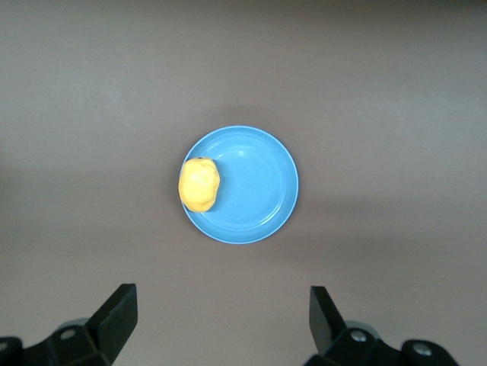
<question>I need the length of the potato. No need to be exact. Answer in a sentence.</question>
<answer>My estimate is 9 centimetres.</answer>
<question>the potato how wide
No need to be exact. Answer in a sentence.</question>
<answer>I'd say 6 centimetres.</answer>
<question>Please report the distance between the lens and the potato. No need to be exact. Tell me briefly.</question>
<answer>Roughly 45 centimetres.</answer>
